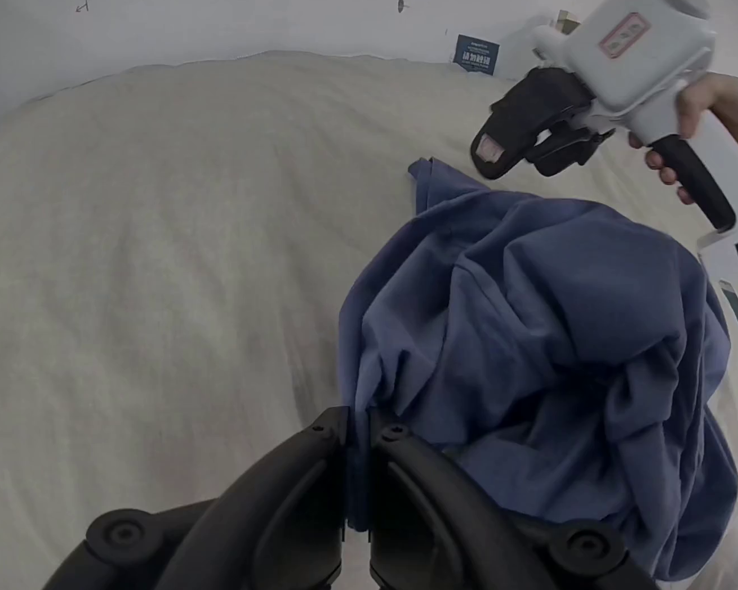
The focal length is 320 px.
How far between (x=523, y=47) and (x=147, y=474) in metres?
1.418

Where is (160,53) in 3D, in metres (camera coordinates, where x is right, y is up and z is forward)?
(-0.604, 0.688, 0.608)

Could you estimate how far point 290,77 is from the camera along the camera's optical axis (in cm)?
47.9

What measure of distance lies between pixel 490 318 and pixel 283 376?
104 millimetres

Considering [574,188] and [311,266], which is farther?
[574,188]

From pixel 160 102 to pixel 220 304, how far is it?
44.1 cm

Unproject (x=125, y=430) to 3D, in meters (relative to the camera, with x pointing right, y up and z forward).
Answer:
(-0.121, -0.070, 0.120)

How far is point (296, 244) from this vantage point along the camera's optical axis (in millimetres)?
212

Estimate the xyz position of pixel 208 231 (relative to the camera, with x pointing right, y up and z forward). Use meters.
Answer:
(-0.115, 0.045, 0.208)

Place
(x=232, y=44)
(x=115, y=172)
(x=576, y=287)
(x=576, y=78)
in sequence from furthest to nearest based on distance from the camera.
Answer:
1. (x=232, y=44)
2. (x=115, y=172)
3. (x=576, y=78)
4. (x=576, y=287)

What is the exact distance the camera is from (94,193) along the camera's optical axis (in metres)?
0.218

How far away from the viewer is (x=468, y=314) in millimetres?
136

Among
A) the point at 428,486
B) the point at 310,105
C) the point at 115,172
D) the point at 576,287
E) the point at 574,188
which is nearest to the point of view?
the point at 428,486

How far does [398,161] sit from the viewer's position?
0.300 meters

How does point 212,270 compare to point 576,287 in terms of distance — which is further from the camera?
point 212,270

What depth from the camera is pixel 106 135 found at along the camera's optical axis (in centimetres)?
29.3

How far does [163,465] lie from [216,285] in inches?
4.27

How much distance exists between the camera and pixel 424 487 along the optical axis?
0.065 meters

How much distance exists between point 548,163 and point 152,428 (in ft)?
1.132

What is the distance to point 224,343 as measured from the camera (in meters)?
0.160

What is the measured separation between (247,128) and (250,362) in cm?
28.9

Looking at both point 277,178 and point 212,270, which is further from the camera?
point 277,178

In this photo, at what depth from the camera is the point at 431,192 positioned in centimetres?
24.4
